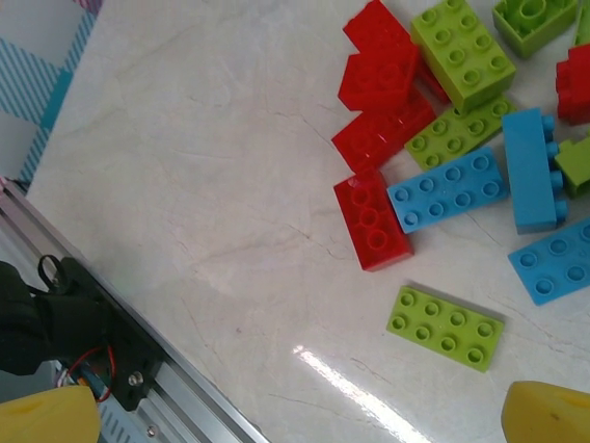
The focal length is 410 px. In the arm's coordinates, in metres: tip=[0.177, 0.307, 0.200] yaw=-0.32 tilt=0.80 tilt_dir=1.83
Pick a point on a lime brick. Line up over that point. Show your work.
Lime brick: at (464, 335)
Going straight down, the gripper lands at: (444, 356)
Offset right in the image: about 0.013 m
Offset up in the image: about 0.013 m
Image right, in the arm's axes = (cos(yaw), sin(yaw)) = (cos(-0.32), sin(-0.32)) = (0.949, -0.315)
Image up, in the arm's axes = (-sin(yaw), cos(yaw)) = (0.315, 0.949)
Move = offset right * image right + offset up * image up = 0.013 * (0.949, -0.315) + 0.013 * (0.315, 0.949) = (0.016, 0.008) m
Target = tip + move = (0.177, 0.307) + (0.016, 0.008) = (0.193, 0.315) m
Distance to move = sqrt(0.016^2 + 0.008^2) = 0.018 m
Already lined up (within 0.02 m)? 0.018 < 0.02, so yes
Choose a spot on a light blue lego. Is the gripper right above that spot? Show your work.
Light blue lego: at (531, 148)
Going straight down, the gripper lands at: (444, 356)
Offset right in the image: about 0.058 m
Offset up in the image: about 0.111 m
Image right, in the arm's axes = (cos(yaw), sin(yaw)) = (cos(-0.32), sin(-0.32)) = (0.949, -0.315)
Image up, in the arm's axes = (-sin(yaw), cos(yaw)) = (0.315, 0.949)
Move = offset right * image right + offset up * image up = 0.058 * (0.949, -0.315) + 0.111 * (0.315, 0.949) = (0.090, 0.087) m
Target = tip + move = (0.177, 0.307) + (0.090, 0.087) = (0.267, 0.394) m
Distance to move = sqrt(0.090^2 + 0.087^2) = 0.125 m
Lined up (within 0.02 m)? 0.125 >= 0.02, so no
